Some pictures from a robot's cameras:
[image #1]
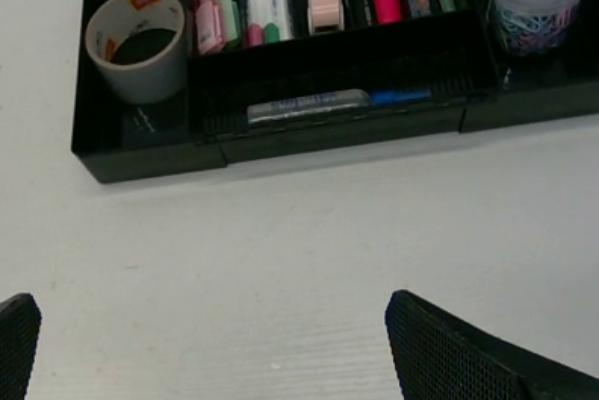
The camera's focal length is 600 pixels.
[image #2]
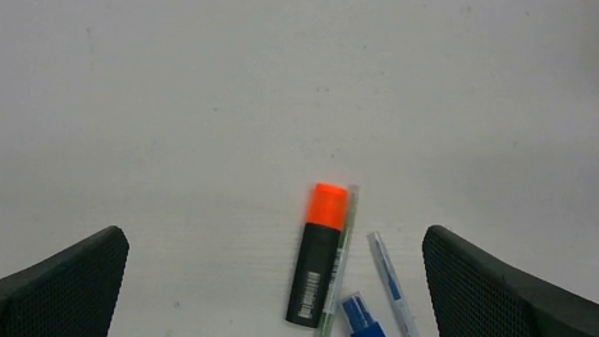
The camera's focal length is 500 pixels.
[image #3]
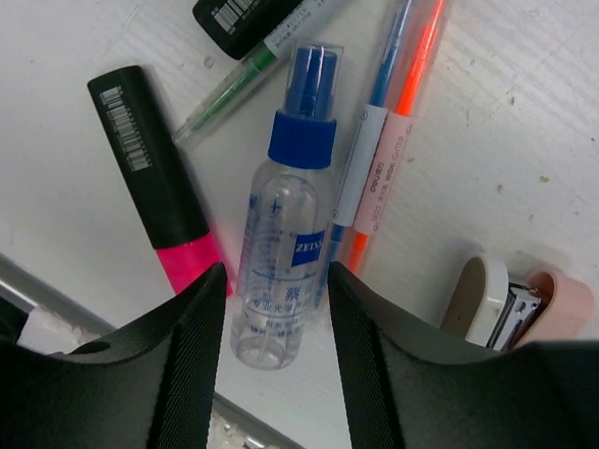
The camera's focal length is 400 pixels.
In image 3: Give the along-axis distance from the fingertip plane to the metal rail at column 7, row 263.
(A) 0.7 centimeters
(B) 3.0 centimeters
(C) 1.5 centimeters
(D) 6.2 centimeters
B
